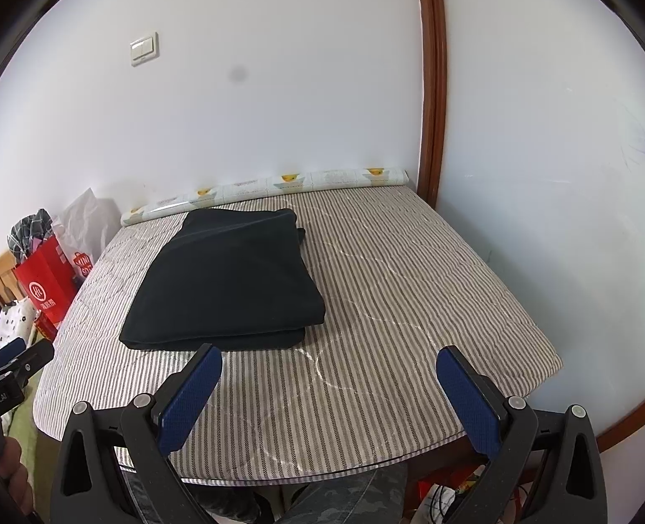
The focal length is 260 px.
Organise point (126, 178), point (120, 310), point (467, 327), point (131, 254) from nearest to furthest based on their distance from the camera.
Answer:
point (467, 327) → point (120, 310) → point (131, 254) → point (126, 178)

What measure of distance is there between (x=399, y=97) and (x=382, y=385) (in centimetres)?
69.2

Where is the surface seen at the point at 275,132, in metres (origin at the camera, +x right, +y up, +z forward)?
(-0.125, 0.340, 0.612)

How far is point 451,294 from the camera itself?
35.3 centimetres

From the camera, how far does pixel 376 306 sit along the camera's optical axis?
0.348 metres

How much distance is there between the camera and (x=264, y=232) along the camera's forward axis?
39.7 centimetres

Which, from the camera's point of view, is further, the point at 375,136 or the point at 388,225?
the point at 375,136

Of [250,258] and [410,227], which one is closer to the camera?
[250,258]

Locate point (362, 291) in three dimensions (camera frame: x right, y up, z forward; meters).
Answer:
(0.058, -0.043, 0.371)

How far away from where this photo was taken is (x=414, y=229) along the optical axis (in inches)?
19.84

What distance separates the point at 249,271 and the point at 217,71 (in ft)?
1.801

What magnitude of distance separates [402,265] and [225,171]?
0.528 m

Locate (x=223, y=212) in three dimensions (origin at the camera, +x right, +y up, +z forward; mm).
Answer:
(-213, 108, 523)

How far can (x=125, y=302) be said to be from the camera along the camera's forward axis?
37.3 centimetres

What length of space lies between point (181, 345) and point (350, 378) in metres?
0.212

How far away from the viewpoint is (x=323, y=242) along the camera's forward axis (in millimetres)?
480

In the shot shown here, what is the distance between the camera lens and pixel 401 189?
0.676 metres

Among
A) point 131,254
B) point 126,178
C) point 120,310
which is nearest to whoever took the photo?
point 120,310

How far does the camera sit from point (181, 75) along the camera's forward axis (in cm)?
46.3

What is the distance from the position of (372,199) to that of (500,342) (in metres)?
0.456

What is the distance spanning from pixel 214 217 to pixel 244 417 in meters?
0.406

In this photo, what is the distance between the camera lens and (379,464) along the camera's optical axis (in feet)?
0.617

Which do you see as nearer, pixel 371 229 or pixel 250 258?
pixel 250 258
